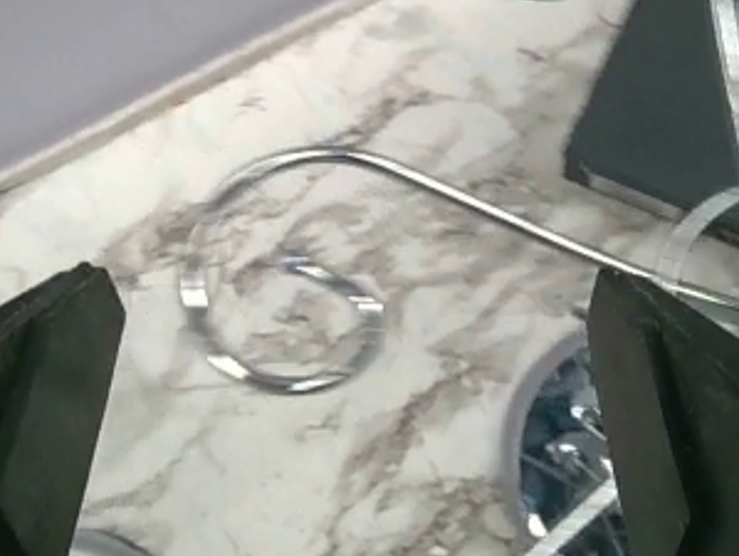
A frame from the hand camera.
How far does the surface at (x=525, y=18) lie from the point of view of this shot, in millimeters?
About 582 millimeters.
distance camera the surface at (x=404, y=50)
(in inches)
About 23.2 inches.
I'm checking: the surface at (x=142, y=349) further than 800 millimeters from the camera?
No.
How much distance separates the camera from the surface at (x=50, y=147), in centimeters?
About 61.1 centimeters.
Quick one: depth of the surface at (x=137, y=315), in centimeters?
About 57.0 centimeters.
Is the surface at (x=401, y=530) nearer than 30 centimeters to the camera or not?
No.
